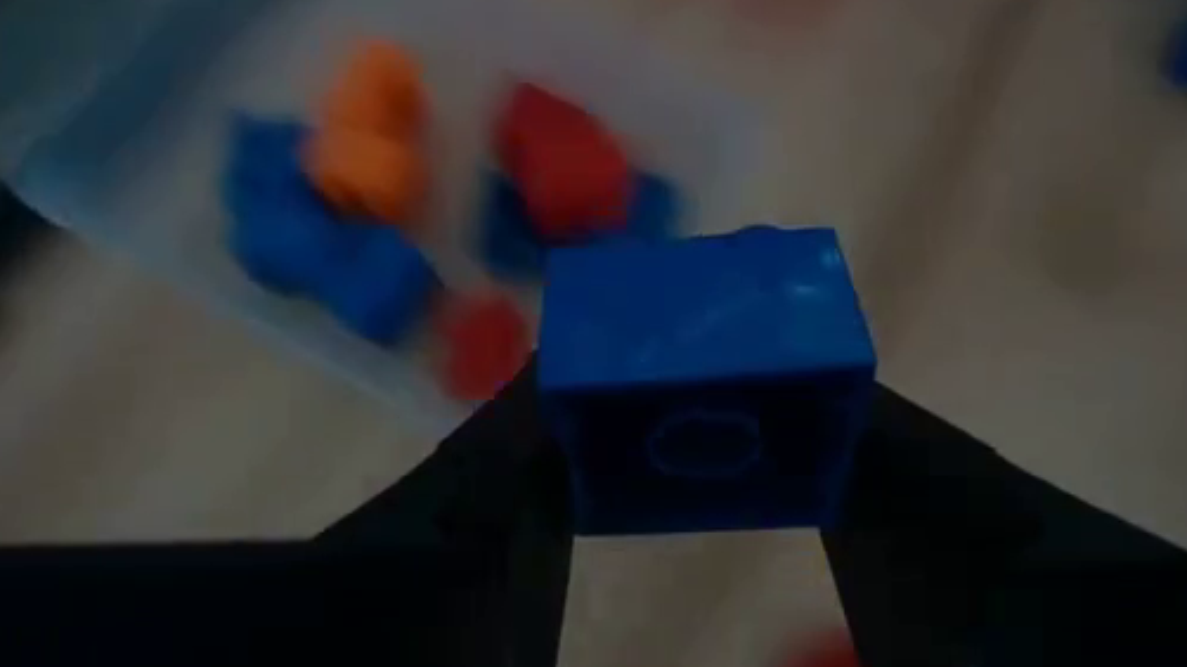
(1) In this wrist-camera image, is the red block at (566, 164) farther from the camera than the small blue cube at (703, 348) or closer to it?
Solution: farther
(2) Is the width of the small blue cube at (703, 348) smaller than 1.6 centimeters?
Solution: nope
(3) quick one: in the image, would the small blue cube at (703, 348) go down or up to get to the red block at (566, 164)?
Solution: up
